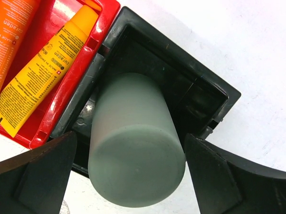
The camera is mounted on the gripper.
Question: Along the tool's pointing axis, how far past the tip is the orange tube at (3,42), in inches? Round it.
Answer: The orange tube at (3,42): 3 inches.

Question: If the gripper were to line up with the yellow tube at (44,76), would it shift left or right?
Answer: Left, that's it.

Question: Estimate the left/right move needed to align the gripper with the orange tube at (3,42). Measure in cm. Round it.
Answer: Something like 12 centimetres left.

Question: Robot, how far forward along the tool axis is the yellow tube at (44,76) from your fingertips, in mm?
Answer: Around 61 millimetres forward.

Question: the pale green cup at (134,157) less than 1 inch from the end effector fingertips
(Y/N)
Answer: N

